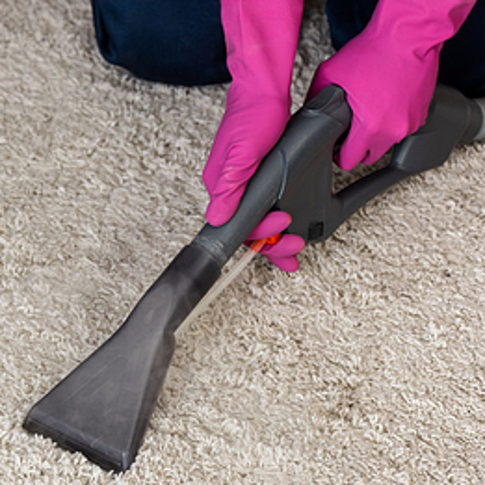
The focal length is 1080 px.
foreground pick, the black plastic handle located at column 402, row 166 vs the vacuum cleaner nozzle: the vacuum cleaner nozzle
the vacuum cleaner wand distance to camera: 83.1 centimeters
the pink rubber glove located at column 255, row 88 range from camera: 87.8 centimeters
